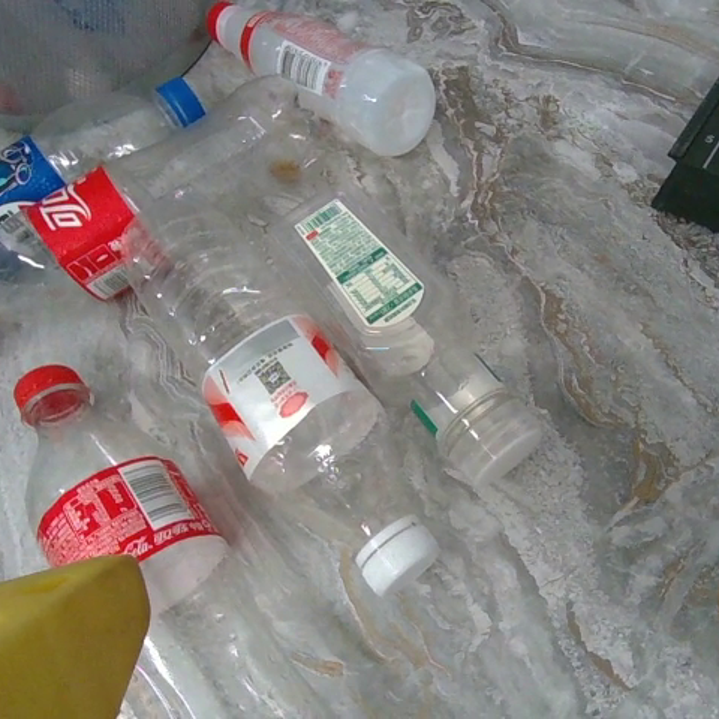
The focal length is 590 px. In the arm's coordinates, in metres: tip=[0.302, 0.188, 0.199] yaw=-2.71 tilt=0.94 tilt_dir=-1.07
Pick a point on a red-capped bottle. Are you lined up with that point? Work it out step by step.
Red-capped bottle: pixel (114, 502)
Where the gripper would land if lowered vertically: (477, 637)
Gap right in the image: about -0.142 m
Gap up in the image: about 0.050 m
Image right, in the arm's axes = (cos(yaw), sin(yaw)) = (cos(-2.71), sin(-2.71)) = (-0.908, -0.418)
Image up, in the arm's axes = (-sin(yaw), cos(yaw)) = (0.418, -0.908)
Move = gap right * image right + gap up * image up = -0.142 * (-0.908, -0.418) + 0.050 * (0.418, -0.908) = (0.150, 0.014) m
New position = tip + move = (0.302, 0.188) + (0.150, 0.014) = (0.452, 0.202) m
Distance to move = sqrt(0.150^2 + 0.014^2) = 0.151 m
Lined up (within 0.02 m)? 0.151 >= 0.02, so no
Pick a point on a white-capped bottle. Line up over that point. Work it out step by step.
White-capped bottle: pixel (270, 396)
Where the gripper would land if lowered vertically: (477, 637)
Gap right in the image: about -0.079 m
Gap up in the image: about 0.091 m
Image right, in the arm's axes = (cos(yaw), sin(yaw)) = (cos(-2.71), sin(-2.71)) = (-0.908, -0.418)
Image up, in the arm's axes = (-sin(yaw), cos(yaw)) = (0.418, -0.908)
Move = gap right * image right + gap up * image up = -0.079 * (-0.908, -0.418) + 0.091 * (0.418, -0.908) = (0.110, -0.050) m
New position = tip + move = (0.302, 0.188) + (0.110, -0.050) = (0.412, 0.138) m
Distance to move = sqrt(0.110^2 + (-0.050)^2) = 0.121 m
Already lined up (within 0.02 m)? 0.121 >= 0.02, so no
